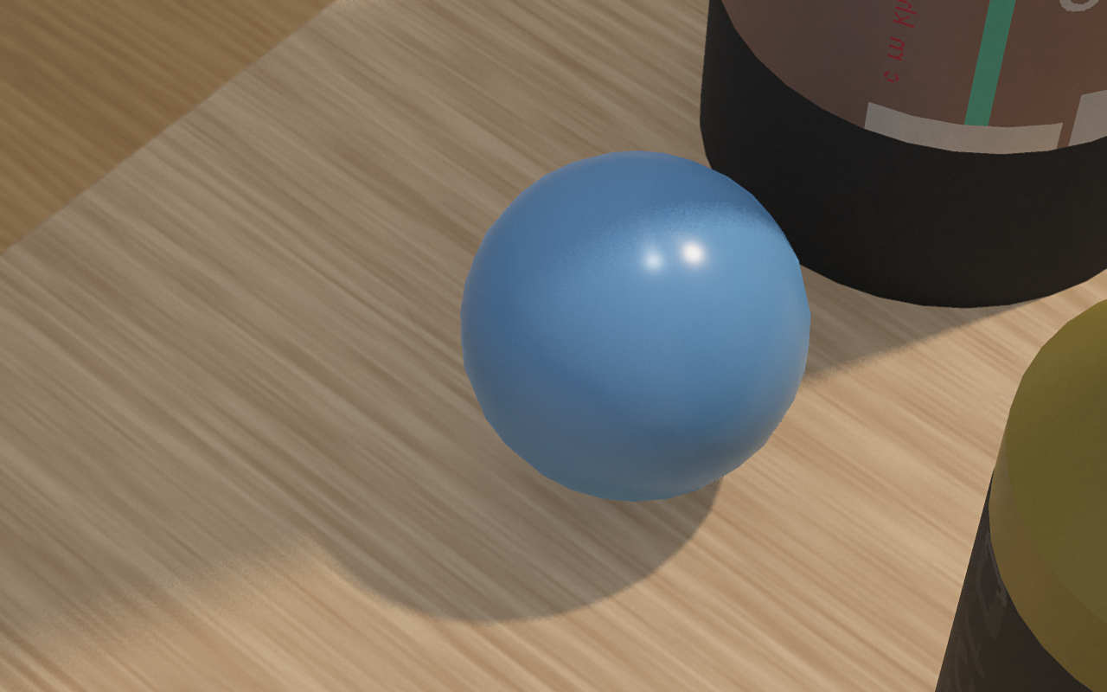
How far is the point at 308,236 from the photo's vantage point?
17.92 inches

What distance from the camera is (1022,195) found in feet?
1.394

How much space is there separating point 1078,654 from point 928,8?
0.416ft

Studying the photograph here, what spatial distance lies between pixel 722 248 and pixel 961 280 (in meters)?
0.071

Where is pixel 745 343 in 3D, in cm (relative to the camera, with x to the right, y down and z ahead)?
(2.9, 0.0, 38.6)

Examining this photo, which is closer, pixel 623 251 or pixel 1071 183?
pixel 623 251

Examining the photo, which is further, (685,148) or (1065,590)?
(685,148)

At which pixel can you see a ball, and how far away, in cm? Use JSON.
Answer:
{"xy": [635, 325], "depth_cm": 38.0}

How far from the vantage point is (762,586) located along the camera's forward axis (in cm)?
41.1

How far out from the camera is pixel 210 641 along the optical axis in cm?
40.3

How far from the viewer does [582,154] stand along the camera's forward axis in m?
0.468

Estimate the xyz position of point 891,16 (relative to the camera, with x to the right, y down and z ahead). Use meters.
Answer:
(0.052, -0.051, 0.398)

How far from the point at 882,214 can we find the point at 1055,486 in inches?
5.45

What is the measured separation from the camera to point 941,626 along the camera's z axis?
40.7cm

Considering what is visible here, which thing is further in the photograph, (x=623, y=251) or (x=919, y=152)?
(x=919, y=152)

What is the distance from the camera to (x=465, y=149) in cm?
46.9

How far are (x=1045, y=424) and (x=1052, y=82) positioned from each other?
0.372 feet

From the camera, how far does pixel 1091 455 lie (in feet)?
0.971
